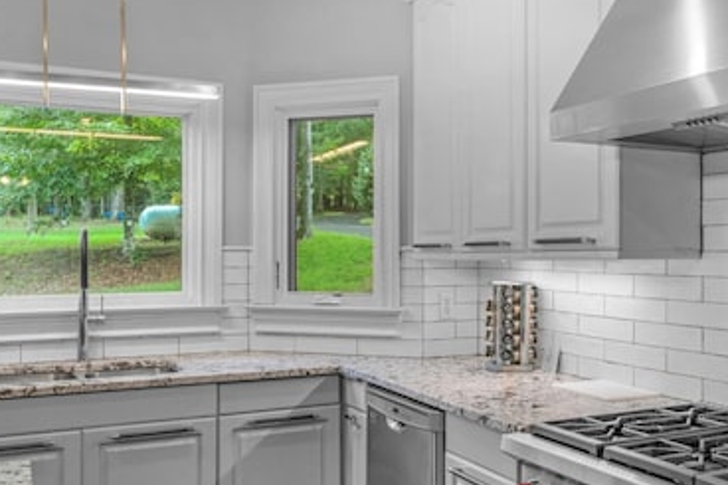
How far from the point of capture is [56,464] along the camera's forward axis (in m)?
3.16

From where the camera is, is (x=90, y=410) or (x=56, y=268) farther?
(x=56, y=268)

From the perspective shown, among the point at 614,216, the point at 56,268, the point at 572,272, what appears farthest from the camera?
the point at 56,268

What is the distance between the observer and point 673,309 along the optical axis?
2.65 meters

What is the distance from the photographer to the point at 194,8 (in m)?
4.07

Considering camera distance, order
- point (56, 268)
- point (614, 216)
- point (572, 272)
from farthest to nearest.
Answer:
point (56, 268), point (572, 272), point (614, 216)

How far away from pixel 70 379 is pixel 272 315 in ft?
3.02

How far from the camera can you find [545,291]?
10.9 feet

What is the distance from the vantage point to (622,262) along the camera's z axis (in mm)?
2888

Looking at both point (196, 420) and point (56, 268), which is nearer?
point (196, 420)

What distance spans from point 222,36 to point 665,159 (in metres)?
2.38

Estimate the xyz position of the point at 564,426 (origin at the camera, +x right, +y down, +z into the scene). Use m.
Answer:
(0.54, 0.50, 2.20)

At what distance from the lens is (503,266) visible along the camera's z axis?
3.66 metres

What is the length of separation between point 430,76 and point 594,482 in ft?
6.76

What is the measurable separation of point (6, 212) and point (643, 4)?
2945 mm

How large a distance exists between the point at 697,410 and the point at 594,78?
101cm

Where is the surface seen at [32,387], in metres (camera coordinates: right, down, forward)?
(-1.18, 0.52, 3.12)

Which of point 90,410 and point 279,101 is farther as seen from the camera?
point 279,101

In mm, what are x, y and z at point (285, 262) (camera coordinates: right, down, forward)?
(-369, 96, 4082)

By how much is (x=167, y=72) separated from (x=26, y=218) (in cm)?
91

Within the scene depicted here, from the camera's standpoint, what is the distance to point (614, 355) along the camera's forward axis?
2.92 m

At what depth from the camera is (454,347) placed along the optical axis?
3836 mm

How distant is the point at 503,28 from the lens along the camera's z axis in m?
2.97
